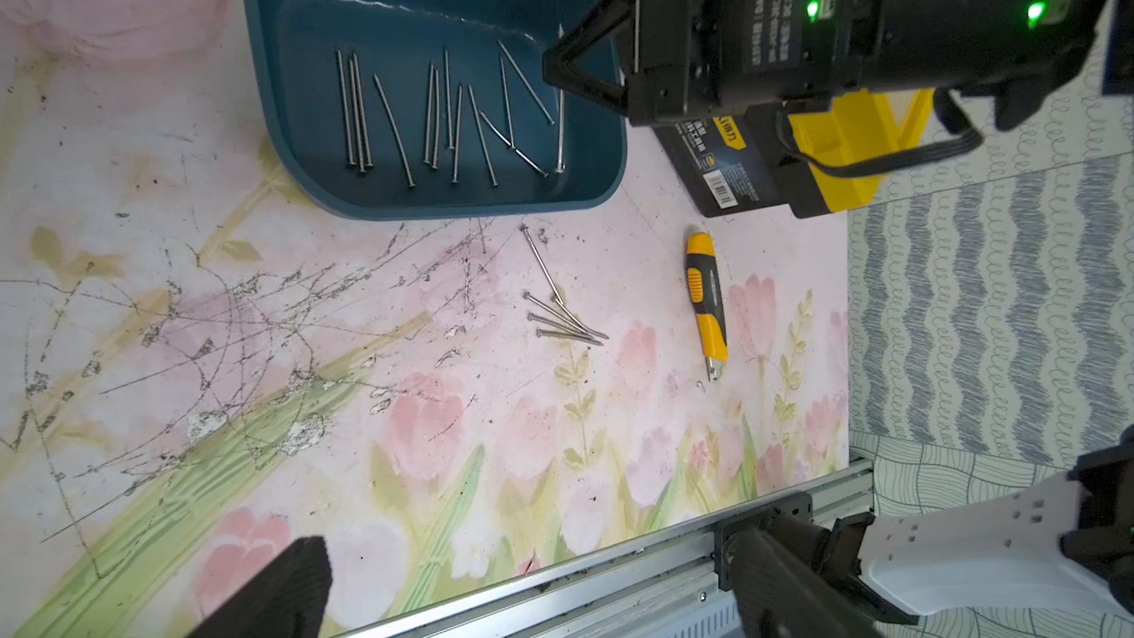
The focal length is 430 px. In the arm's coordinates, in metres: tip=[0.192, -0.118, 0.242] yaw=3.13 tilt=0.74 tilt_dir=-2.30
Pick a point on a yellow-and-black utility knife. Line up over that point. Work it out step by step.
Yellow-and-black utility knife: pixel (702, 261)
Going straight down, the gripper lands at: (354, 418)
Offset right in the image ≈ 0.339 m
Offset up in the image ≈ 0.128 m
Image right, in the arm's axes = (cos(yaw), sin(yaw)) = (cos(3.13), sin(3.13)) = (-1.000, 0.012)
Image up, in the arm's axes = (-sin(yaw), cos(yaw)) = (-0.012, -1.000)
Move = offset right * image right + offset up * image up = 0.339 * (-1.000, 0.012) + 0.128 * (-0.012, -1.000) = (-0.341, -0.124) m
Target = tip + move = (0.192, -0.118) + (-0.341, -0.124) = (-0.149, -0.242) m
Length of the move = sqrt((-0.341)^2 + (-0.124)^2) = 0.363 m
Lined up before moving (within 0.02 m)? 0.363 >= 0.02, so no
